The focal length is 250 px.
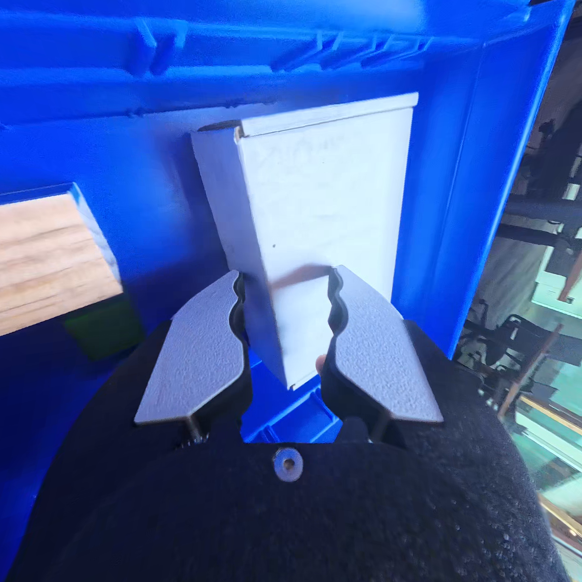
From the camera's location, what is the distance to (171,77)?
0.08 metres

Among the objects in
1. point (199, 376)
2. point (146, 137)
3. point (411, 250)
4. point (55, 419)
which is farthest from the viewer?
point (411, 250)

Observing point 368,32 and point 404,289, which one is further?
point 404,289

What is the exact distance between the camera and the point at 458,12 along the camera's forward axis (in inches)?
3.10

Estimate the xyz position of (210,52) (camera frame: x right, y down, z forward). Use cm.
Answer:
(-2.2, -6.4, 6.7)

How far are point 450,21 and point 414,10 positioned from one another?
0.95 inches

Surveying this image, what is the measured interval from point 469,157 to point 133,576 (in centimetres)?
19.5

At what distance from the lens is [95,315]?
0.362ft

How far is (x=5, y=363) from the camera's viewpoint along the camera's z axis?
4.65 inches

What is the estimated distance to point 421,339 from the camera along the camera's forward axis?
0.08 m

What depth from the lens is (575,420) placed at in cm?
356.3

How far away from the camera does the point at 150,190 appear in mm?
124

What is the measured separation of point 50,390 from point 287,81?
0.634ft

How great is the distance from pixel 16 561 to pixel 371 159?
6.41 inches

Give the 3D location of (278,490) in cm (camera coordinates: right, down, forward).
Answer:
(-0.2, 3.7, 4.6)

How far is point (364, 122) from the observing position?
11.4 centimetres

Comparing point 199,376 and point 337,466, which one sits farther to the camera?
point 199,376

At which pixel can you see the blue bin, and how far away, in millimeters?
(86, 86), 72 millimeters
